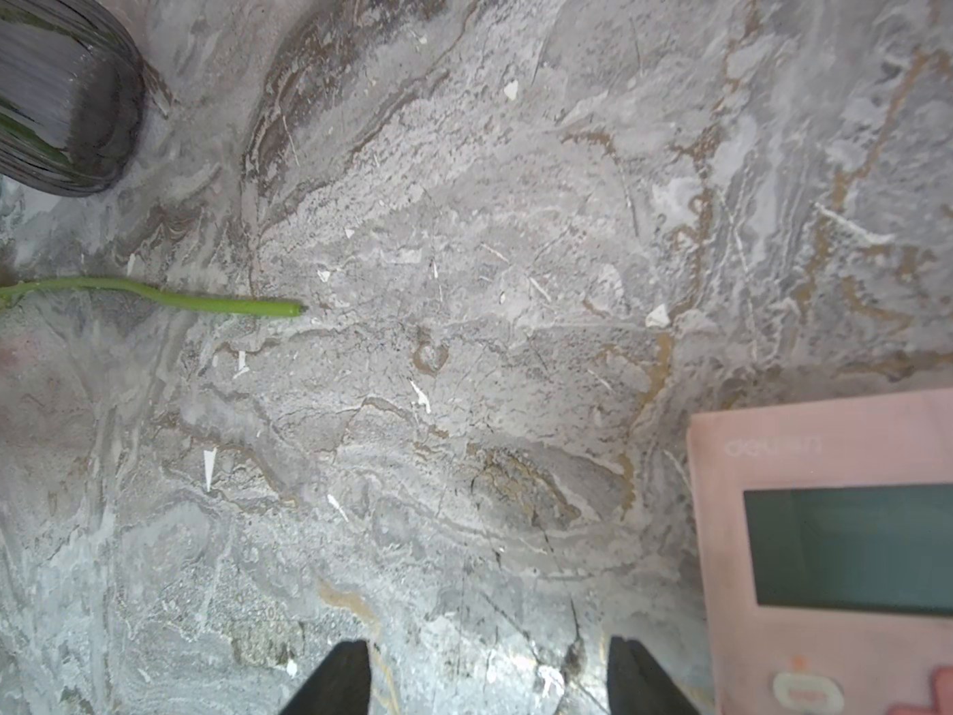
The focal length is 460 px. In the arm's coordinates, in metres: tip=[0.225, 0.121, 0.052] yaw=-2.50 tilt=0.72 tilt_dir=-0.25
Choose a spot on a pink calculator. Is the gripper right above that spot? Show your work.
Pink calculator: at (938, 553)
Going straight down, the gripper lands at: (570, 599)
Gap right in the picture ~ 0.078 m
Gap up in the picture ~ 0.024 m
Picture right, in the arm's axes = (cos(yaw), sin(yaw)) = (cos(-2.50), sin(-2.50)) = (-0.801, -0.598)
Picture up, in the arm's axes = (-sin(yaw), cos(yaw)) = (0.598, -0.801)
Move = gap right * picture right + gap up * picture up = 0.078 * (-0.801, -0.598) + 0.024 * (0.598, -0.801) = (-0.048, -0.066) m
Goal = tip + move = (0.225, 0.121) + (-0.048, -0.066) = (0.177, 0.055) m
Distance to move = sqrt((-0.048)**2 + (-0.066)**2) = 0.082 m
Lined up (within 0.02 m)? 0.082 >= 0.02, so no
